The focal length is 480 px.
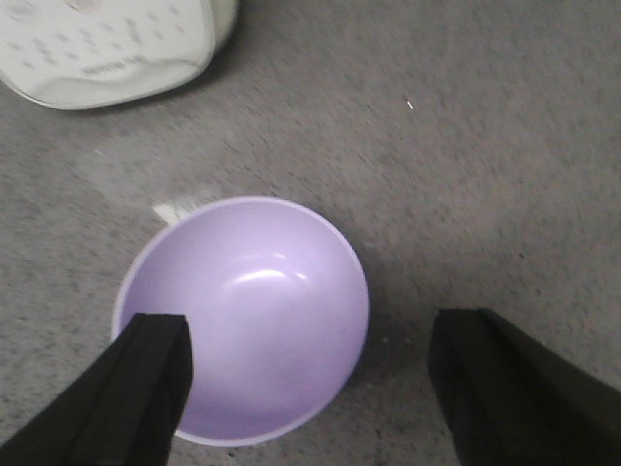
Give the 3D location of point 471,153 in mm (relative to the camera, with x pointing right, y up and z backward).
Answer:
(114, 45, -347)

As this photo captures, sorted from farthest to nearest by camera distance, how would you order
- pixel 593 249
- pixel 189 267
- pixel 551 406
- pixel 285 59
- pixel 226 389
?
pixel 285 59 → pixel 593 249 → pixel 189 267 → pixel 226 389 → pixel 551 406

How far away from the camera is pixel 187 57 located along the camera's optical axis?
1.212 ft

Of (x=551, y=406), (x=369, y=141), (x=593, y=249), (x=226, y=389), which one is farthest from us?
(x=369, y=141)

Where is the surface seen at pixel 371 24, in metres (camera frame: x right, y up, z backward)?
(0.050, 0.162, -0.409)

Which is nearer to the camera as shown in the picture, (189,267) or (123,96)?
(189,267)

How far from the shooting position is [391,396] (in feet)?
0.918

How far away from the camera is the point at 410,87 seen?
377 mm

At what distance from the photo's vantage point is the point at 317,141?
1.174 feet

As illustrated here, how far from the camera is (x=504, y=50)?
389 mm

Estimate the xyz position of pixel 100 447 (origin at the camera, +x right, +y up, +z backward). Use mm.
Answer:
(-31, -34, -73)

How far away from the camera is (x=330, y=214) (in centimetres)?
33.1

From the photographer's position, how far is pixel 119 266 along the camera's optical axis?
0.323 meters

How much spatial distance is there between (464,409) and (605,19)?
42.2cm

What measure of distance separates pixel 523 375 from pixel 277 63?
1.144ft

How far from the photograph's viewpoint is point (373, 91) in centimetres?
37.7

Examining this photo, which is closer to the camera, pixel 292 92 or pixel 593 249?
pixel 593 249

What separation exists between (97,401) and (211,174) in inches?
10.94

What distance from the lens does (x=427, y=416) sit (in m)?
0.275

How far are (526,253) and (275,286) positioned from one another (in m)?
0.162

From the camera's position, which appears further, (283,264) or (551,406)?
(283,264)

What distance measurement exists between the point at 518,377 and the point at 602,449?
23 mm

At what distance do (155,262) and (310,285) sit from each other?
0.089 meters
